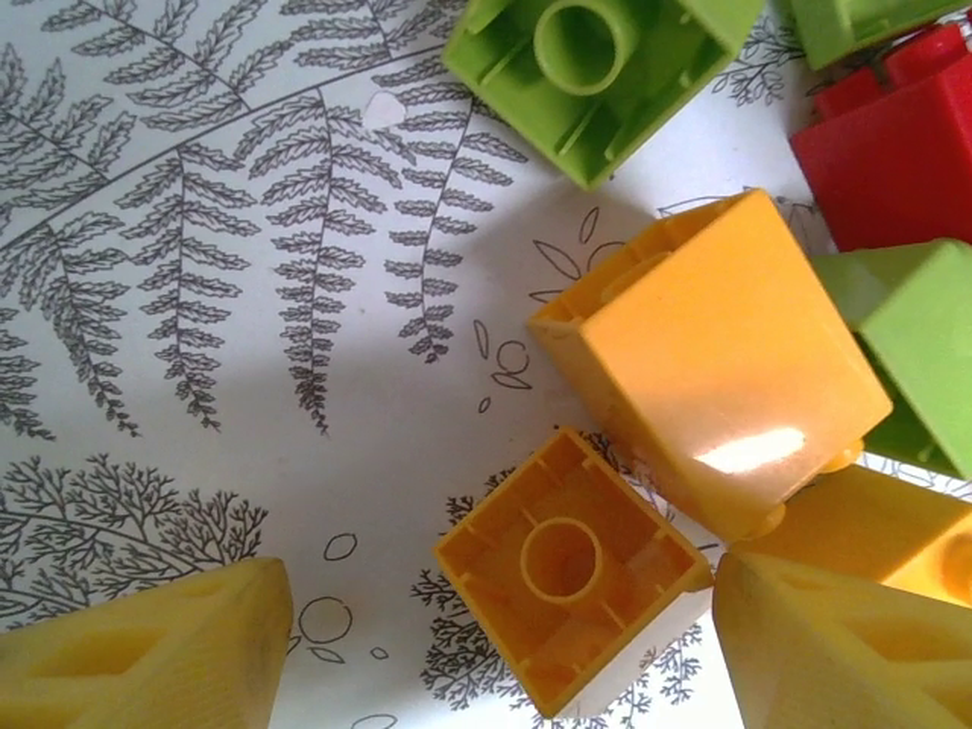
Prompt: Between the green brick at (902,296) and the orange-yellow lego at (706,348), which sits farther from the robot's fingertips?
Response: The green brick.

Prompt: Does the orange-yellow lego at (706,348) appear to the left or to the right of the red block at (886,158) in the frame?
Response: Left.

Prompt: In which vertical direction within the image would the gripper move away from the red block at (886,158)?
Response: Down.

